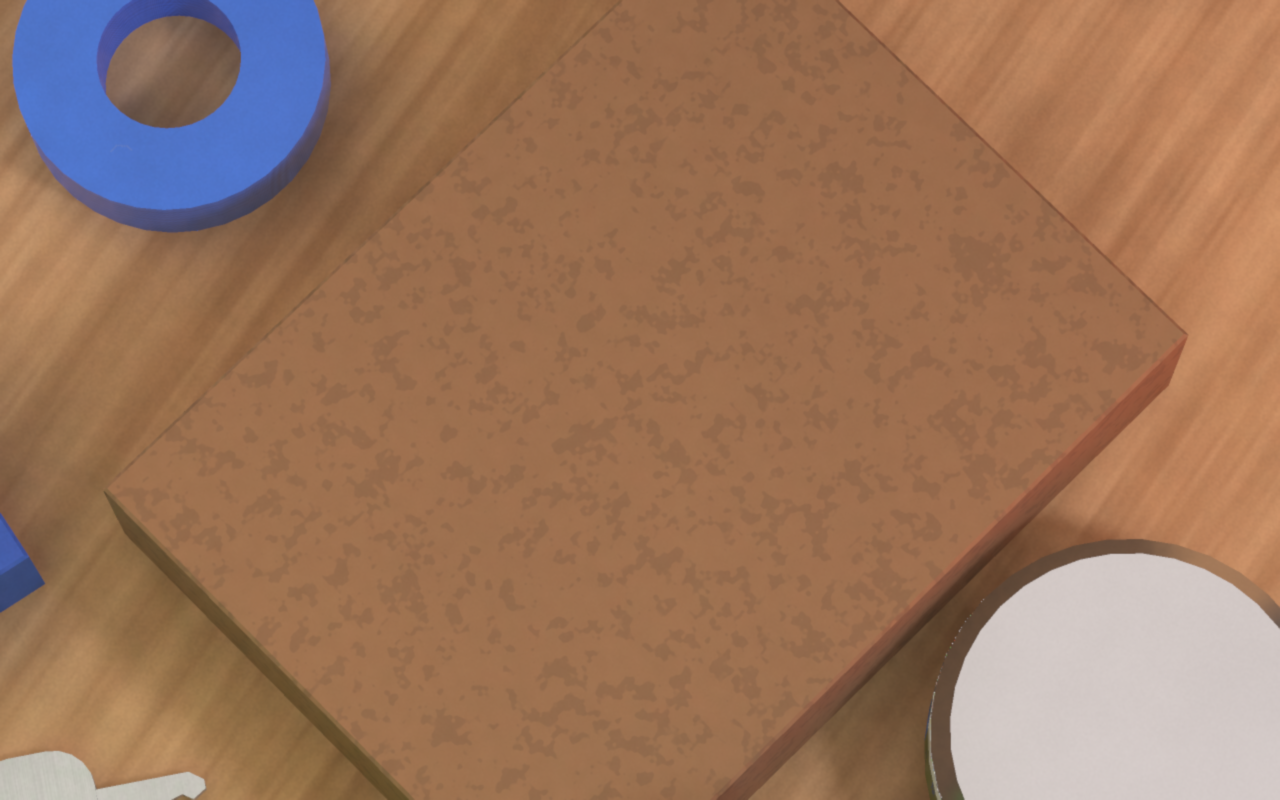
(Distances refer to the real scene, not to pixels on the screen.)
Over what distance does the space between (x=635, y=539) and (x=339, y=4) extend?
15.6 cm

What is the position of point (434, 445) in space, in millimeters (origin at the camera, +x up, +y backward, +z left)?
(-10, -1095, 43)

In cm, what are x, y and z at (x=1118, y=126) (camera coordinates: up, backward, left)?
(6.1, -115.9, -10.7)

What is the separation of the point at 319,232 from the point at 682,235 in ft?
0.310

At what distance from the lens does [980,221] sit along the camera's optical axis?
1105mm

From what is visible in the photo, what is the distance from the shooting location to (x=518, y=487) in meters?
1.092

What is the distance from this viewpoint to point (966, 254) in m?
1.104

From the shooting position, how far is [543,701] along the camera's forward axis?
3.549 feet

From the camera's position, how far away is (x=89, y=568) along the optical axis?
1.137m

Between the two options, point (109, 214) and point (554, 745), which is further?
point (109, 214)

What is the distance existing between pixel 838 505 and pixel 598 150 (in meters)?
0.093

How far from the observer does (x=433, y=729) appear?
1.081 meters

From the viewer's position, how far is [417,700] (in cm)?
108.2

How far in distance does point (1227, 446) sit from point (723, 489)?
12.3 centimetres

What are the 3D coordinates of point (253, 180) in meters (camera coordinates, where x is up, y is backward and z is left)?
(0.048, -1.138, 0.085)

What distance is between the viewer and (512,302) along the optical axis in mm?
1102

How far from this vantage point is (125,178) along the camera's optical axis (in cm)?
113.8

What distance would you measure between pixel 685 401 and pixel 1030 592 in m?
0.084

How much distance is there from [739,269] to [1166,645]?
0.121 metres
